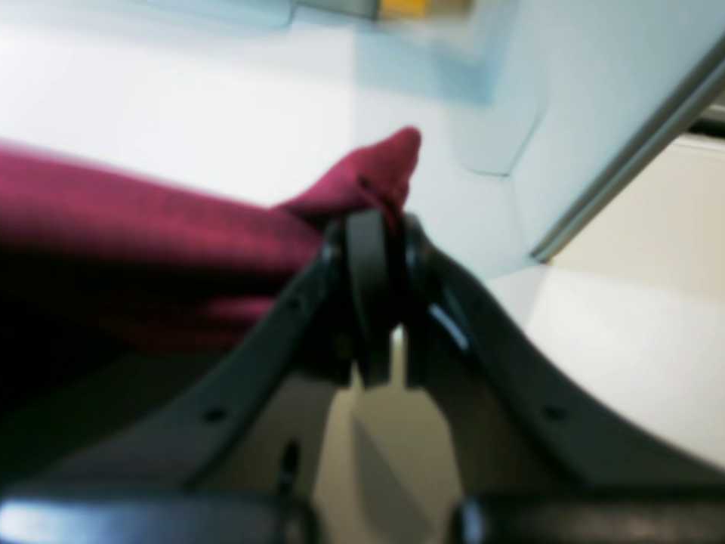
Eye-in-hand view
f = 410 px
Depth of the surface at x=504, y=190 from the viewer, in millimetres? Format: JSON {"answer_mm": 419}
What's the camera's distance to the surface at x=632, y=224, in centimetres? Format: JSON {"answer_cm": 42.0}
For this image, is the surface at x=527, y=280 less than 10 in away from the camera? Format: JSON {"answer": false}
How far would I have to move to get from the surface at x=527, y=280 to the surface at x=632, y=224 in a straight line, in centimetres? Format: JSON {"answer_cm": 15.9}
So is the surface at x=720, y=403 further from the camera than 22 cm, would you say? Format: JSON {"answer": true}
